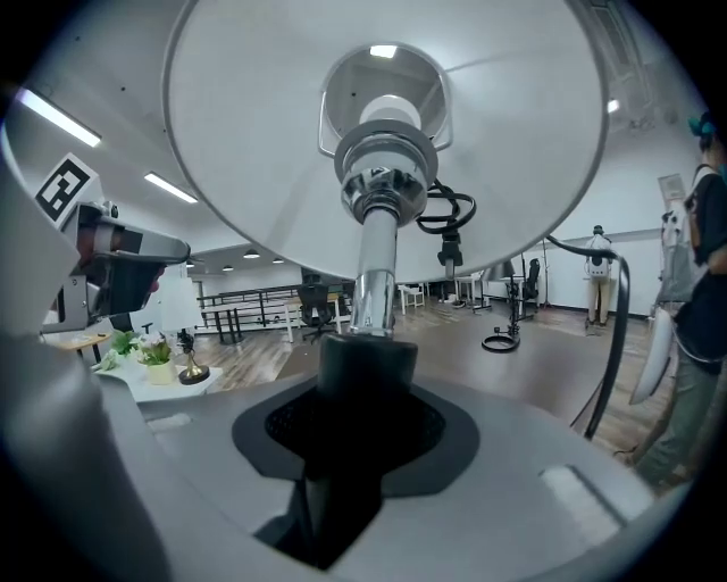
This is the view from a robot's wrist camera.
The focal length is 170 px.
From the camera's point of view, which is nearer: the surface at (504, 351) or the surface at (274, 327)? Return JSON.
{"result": "surface at (504, 351)"}
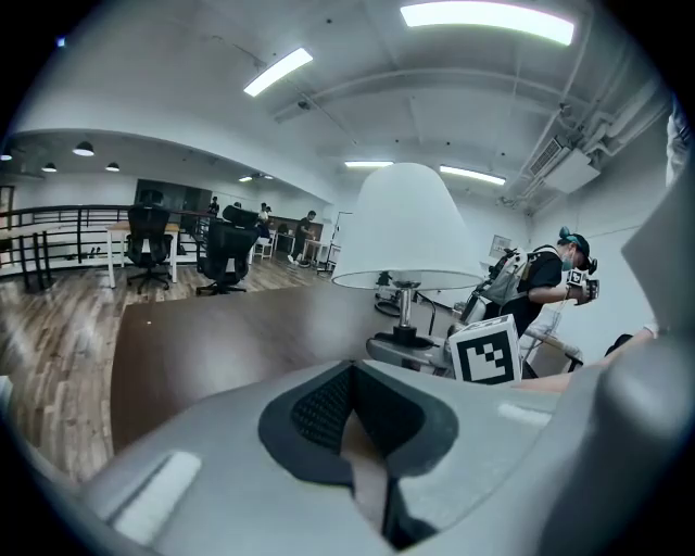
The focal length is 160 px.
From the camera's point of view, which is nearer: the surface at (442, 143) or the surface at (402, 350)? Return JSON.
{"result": "surface at (402, 350)"}
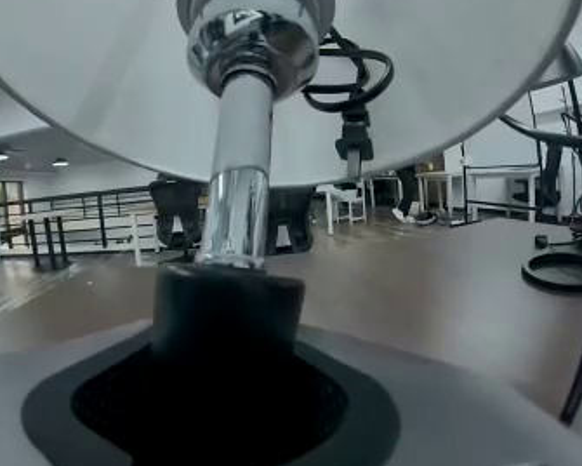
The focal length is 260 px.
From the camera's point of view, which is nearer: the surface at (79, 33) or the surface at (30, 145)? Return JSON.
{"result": "surface at (79, 33)"}
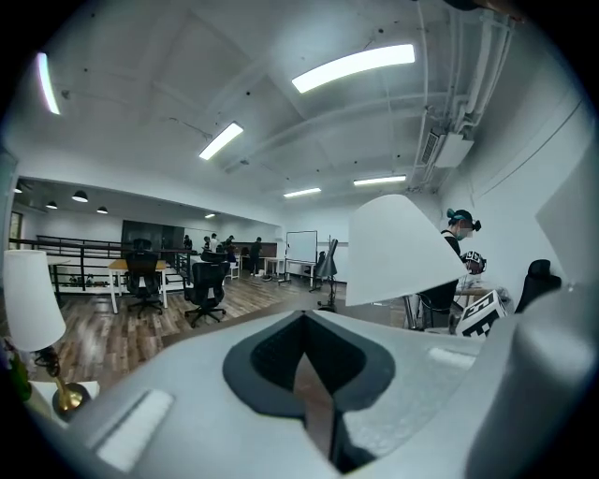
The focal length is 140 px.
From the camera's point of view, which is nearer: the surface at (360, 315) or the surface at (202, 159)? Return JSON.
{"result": "surface at (360, 315)"}
